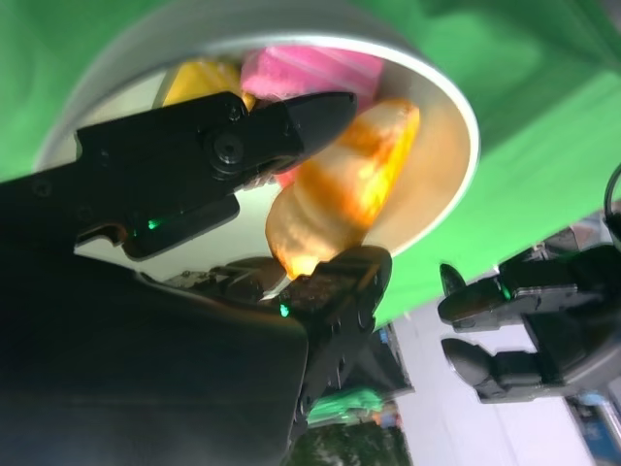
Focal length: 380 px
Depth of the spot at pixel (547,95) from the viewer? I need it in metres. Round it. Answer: 0.29 m.
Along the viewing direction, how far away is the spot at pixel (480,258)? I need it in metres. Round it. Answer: 0.54 m.
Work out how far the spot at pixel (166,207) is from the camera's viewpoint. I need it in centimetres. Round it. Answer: 8 cm.
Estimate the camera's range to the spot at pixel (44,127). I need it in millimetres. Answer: 219 mm.
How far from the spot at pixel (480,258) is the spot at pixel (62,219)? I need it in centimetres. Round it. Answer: 55 cm.
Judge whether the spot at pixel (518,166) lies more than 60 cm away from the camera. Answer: No.
